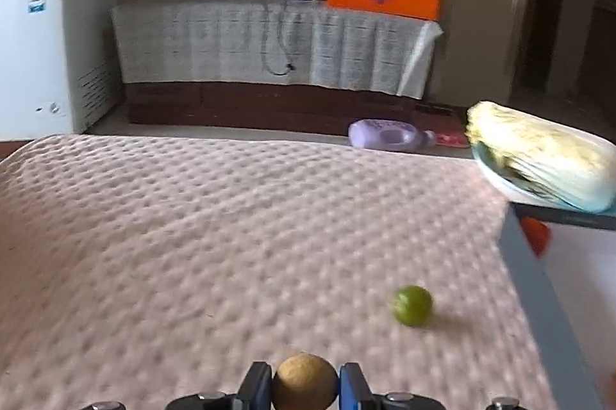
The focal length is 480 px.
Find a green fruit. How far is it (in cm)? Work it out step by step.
Location: (413, 305)
Endpoints: (390, 306), (433, 306)
Span in pixels = 433 - 390 = 43 px
True span: about 2.9 cm
Distance = focal length * true span / span in pixels = 480 * 2.9 / 43 = 32.4 cm
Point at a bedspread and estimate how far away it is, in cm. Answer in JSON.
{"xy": [154, 259], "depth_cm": 36.6}
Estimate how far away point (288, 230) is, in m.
0.409
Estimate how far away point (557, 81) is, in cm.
303.6
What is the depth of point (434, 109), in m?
1.988
